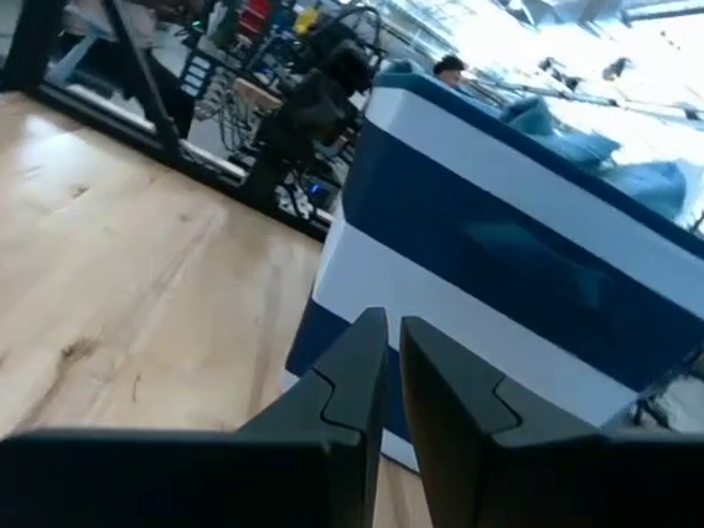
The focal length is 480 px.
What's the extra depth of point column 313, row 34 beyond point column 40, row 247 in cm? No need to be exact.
around 19 cm
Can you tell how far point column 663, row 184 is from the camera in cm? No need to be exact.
around 38 cm
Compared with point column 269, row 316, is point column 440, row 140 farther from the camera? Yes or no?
no
